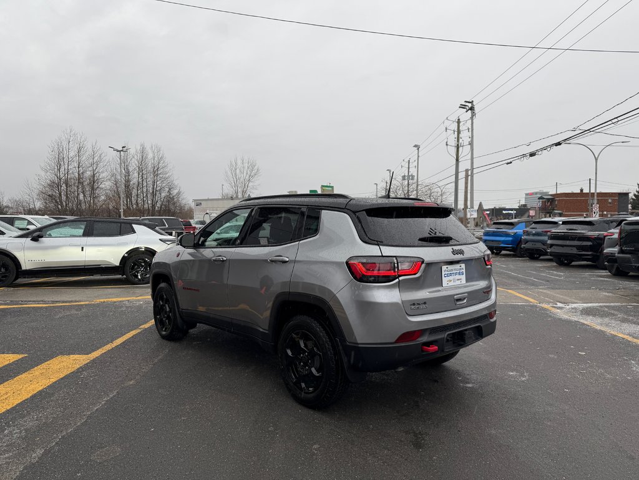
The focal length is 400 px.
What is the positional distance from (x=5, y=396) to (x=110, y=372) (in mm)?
831

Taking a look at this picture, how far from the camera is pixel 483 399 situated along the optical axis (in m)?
3.38

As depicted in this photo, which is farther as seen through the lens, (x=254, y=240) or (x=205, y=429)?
(x=254, y=240)

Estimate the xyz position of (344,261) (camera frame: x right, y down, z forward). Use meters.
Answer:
(0.18, 0.16, 2.90)

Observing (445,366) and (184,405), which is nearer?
(184,405)

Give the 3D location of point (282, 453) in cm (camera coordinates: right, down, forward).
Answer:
(-24, 140, 261)

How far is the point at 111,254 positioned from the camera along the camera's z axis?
354 inches

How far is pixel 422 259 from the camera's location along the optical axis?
2.95 m

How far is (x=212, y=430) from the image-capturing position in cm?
288

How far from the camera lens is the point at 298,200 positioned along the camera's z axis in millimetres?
3643

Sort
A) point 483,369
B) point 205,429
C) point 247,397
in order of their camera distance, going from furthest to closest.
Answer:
point 483,369 > point 247,397 > point 205,429

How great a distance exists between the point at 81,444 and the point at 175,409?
0.68 metres

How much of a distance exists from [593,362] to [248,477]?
386cm

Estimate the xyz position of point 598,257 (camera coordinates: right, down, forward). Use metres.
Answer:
(8.62, 0.53, 12.26)

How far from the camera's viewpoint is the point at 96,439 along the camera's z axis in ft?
9.08

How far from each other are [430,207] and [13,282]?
10362 mm

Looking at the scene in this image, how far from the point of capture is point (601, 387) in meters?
3.62

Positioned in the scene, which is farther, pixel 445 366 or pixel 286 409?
pixel 445 366

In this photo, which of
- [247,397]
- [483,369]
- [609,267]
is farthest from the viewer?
[609,267]

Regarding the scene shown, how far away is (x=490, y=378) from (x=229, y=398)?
2462 millimetres

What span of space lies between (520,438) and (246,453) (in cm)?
189

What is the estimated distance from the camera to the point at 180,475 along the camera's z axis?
2.37 m

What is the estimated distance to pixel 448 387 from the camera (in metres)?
3.63
